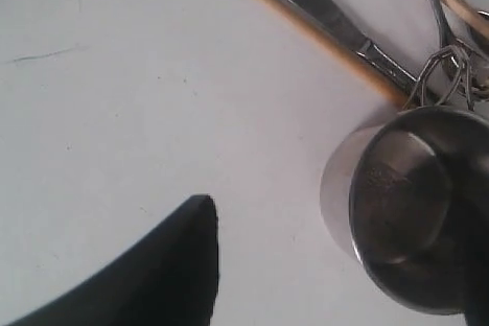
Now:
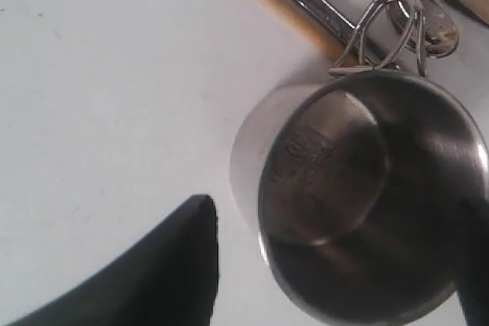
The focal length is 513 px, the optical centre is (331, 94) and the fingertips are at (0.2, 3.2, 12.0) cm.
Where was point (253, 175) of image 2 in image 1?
[343, 192]
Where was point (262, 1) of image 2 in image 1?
[341, 62]
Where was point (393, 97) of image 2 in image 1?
[449, 132]
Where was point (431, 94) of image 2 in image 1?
[478, 125]
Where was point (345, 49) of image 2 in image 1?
[409, 97]
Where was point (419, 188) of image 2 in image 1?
[477, 208]
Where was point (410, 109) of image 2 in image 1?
[463, 140]
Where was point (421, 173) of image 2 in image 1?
[477, 195]
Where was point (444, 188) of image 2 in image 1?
out of view
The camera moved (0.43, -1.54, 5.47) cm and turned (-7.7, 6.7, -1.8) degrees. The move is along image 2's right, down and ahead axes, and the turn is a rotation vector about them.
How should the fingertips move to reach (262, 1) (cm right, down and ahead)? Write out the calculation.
In image 1: (341, 62)
Lens distortion: small
Without the rotation = (341, 62) rotated by (7.7, -6.7, 1.8) degrees = (283, -9)
Shift in x = 283 - 262 = 21 px
Pixels from centre = 283 - 331 = -48 px
Depth = (focal length * move right - pixels from centre * move ahead) / shift = (513 * 0.43 - (-48) * 5.47) / 21 = (220.59 - (-262.56)) / 21 = 483.15 / 21 = 23.0 cm
Right of the camera = (x - centre x) * depth / focal length = (262 - 331) * 23.0 / 513 = -3.1 cm
Down from the camera = (y - centre y) * depth / focal length = (1 - 94) * 23.0 / 513 = -4.2 cm
From the fingertips = (right, down, depth) - fingertips = (-3.1, -4.2, 23.0) - (0.2, 3.2, 12.0) = (-3.3, -7.4, 11.0) cm
Would the fingertips close on that exact spot? no
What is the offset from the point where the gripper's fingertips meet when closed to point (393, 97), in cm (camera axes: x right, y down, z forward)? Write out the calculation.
In image 1: (449, 132)
Lens distortion: small
Without the rotation = (449, 132) rotated by (7.7, -6.7, 1.8) degrees = (387, 65)
Shift in y = 65 - 97 = -32 px
Pixels from centre = 65 - 94 = -29 px
Depth = (focal length * move down - pixels from centre * move ahead) / shift = (513 * (-1.54) - (-29) * 5.47) / (-32) = (-790.02 - (-158.63)) / (-32) = -631.39 / (-32) = 19.7 cm
Right of the camera = (x - centre x) * depth / focal length = (393 - 331) * 19.7 / 513 = 2.4 cm
Down from the camera = (y - centre y) * depth / focal length = (97 - 94) * 19.7 / 513 = 0.1 cm
From the fingertips = (right, down, depth) - fingertips = (2.4, 0.1, 19.7) - (0.2, 3.2, 12.0) = (2.2, -3.1, 7.7) cm
Would the fingertips close on that exact spot? no
